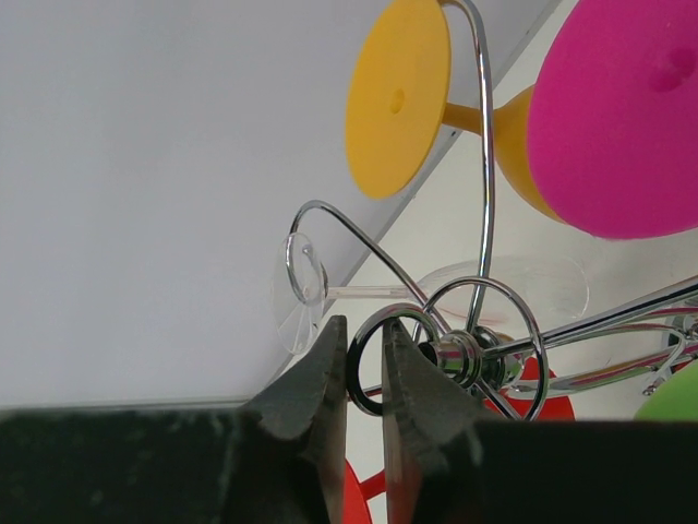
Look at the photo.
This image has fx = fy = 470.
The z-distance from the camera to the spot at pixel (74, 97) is 532mm.
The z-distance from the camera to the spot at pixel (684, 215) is 81mm.
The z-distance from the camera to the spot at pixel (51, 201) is 617mm.
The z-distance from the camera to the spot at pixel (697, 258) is 379mm.
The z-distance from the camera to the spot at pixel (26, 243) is 656mm.
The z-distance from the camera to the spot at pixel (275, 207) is 728mm.
